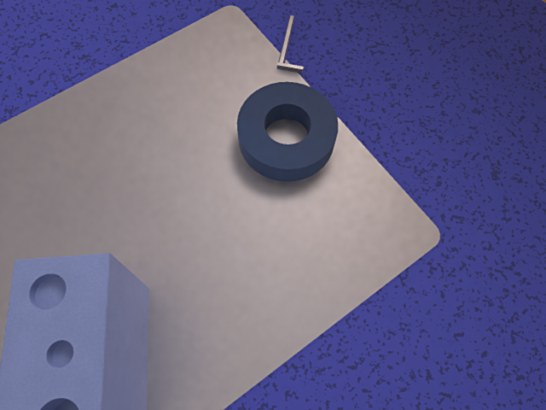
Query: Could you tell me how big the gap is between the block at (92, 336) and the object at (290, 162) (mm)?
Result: 105
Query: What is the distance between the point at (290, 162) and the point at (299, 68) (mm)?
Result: 89
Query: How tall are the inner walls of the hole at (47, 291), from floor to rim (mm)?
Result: 6
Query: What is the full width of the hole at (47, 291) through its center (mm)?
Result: 16
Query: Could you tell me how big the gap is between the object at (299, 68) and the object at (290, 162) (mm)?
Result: 23
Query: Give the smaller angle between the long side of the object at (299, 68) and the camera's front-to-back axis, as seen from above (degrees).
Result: 9
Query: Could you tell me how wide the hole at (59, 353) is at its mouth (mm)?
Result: 11
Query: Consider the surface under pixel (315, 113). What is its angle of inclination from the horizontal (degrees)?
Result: 0
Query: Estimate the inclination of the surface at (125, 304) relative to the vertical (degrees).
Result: 0
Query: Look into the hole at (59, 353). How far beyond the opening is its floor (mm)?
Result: 6
